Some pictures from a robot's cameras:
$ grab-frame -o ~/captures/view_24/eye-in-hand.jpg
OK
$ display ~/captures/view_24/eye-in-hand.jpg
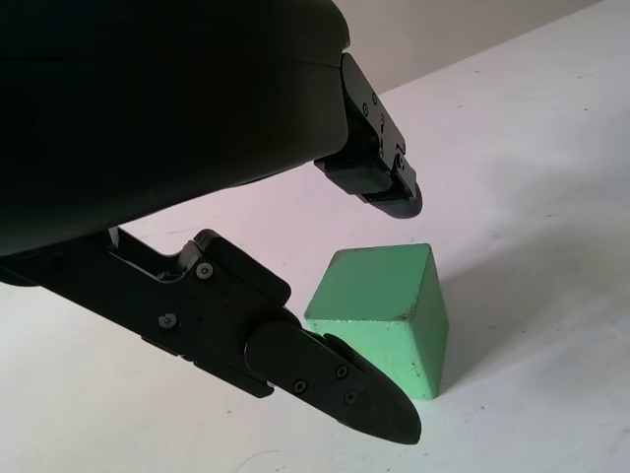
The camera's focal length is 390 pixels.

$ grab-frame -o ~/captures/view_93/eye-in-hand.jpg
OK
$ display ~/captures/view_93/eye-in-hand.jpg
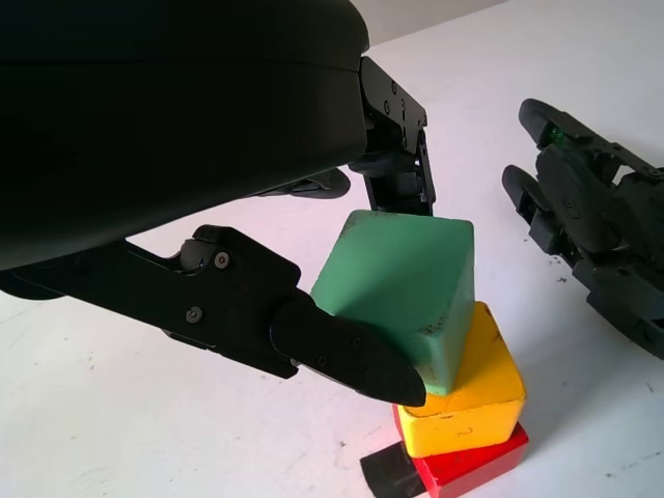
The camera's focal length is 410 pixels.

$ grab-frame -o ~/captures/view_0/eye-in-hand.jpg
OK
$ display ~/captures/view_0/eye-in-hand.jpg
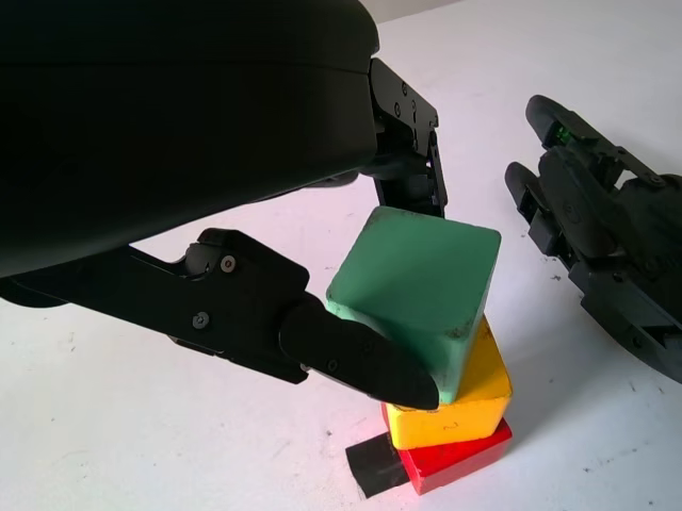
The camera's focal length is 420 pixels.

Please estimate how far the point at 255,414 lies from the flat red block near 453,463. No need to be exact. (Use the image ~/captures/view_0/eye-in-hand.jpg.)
A string stretched from the point at 255,414 to the flat red block near 453,463 would measure 12 cm.
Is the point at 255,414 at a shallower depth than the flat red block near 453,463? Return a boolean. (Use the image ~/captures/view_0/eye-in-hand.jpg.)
false
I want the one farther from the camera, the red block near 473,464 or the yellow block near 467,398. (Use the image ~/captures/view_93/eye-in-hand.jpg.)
Between the red block near 473,464 and the yellow block near 467,398, the one lying at greater depth is the red block.
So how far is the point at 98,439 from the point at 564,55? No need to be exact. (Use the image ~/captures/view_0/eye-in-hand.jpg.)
Measured point to point, the point at 98,439 and the point at 564,55 are 52 cm apart.
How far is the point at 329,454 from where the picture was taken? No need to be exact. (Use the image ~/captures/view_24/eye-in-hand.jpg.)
The point at 329,454 has a depth from the camera of 16 cm.
